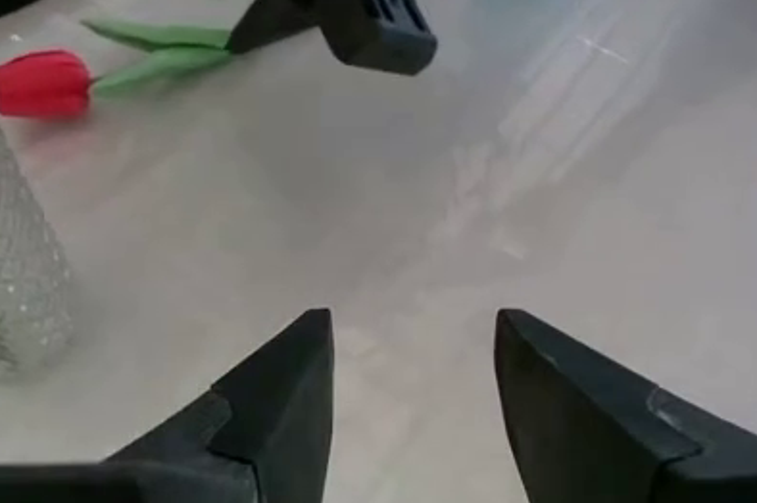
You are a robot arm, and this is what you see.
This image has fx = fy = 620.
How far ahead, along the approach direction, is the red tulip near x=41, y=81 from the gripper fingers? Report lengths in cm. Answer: About 21.6 cm
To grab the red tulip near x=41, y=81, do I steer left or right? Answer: Left
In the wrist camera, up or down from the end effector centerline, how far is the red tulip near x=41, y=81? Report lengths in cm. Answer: 2.1 cm up
